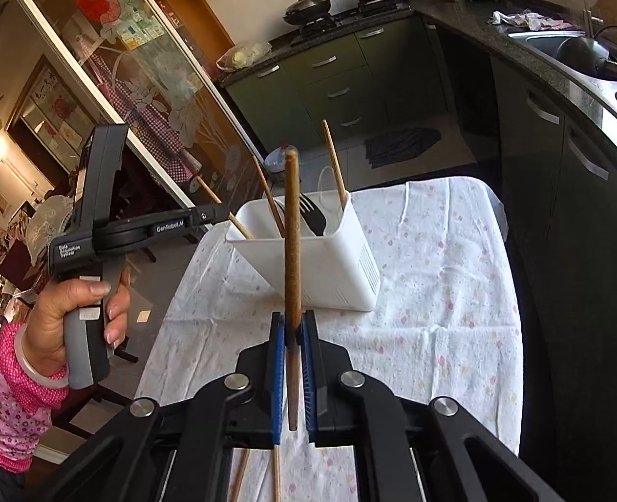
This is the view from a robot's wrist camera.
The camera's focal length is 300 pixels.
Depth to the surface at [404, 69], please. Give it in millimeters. 1483 millimeters
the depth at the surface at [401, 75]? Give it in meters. 1.519 meters
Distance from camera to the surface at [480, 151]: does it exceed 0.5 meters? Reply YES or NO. YES
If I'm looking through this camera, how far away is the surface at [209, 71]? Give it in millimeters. 1596 millimeters
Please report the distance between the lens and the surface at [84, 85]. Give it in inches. 30.7 inches
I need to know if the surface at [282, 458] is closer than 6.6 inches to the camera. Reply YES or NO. NO
